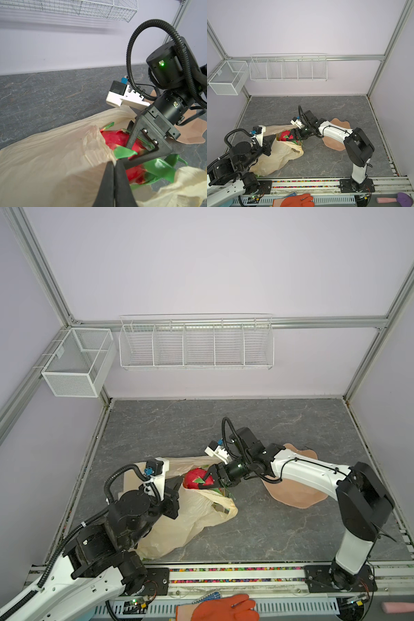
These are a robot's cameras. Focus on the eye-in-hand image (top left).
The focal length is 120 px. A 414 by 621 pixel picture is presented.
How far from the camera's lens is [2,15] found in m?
0.447

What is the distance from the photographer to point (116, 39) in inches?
26.05

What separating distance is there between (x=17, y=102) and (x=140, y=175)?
477mm

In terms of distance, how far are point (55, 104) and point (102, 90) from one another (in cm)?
21.3

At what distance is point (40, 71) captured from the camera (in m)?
0.595

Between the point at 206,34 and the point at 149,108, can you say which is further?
the point at 206,34

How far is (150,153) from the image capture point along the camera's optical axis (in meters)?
0.171

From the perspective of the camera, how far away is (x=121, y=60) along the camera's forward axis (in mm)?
766

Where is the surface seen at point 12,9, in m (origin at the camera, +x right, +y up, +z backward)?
(-0.329, 0.319, -0.446)

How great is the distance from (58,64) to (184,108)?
610 mm

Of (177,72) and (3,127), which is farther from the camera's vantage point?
(3,127)

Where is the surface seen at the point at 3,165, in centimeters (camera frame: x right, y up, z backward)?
(-24.7, -14.4, -31.0)

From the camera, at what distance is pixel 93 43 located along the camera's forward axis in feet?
2.064

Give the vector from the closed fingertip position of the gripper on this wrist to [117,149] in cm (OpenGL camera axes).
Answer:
(1.6, -1.7, -8.8)

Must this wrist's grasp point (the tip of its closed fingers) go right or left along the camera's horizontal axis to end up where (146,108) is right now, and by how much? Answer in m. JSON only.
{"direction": "right", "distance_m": 0.066}

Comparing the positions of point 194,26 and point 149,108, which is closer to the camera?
point 149,108

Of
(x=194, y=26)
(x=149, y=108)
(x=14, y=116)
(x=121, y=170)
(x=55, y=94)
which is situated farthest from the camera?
(x=194, y=26)

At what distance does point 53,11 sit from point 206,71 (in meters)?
0.484

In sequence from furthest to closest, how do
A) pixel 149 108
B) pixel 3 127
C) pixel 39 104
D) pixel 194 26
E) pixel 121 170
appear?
pixel 194 26, pixel 39 104, pixel 3 127, pixel 149 108, pixel 121 170

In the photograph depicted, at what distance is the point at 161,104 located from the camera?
211 mm

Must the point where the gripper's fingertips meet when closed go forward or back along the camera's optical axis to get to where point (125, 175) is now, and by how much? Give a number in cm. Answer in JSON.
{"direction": "back", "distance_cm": 1.8}

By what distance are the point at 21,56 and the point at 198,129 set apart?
0.800m

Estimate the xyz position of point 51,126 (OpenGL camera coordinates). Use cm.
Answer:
(-17.5, -7.3, -40.9)

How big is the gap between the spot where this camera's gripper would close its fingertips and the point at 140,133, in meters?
0.109

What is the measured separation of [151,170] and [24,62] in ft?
2.124

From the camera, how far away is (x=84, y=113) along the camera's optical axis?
0.464 metres

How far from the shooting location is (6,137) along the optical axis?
370 millimetres
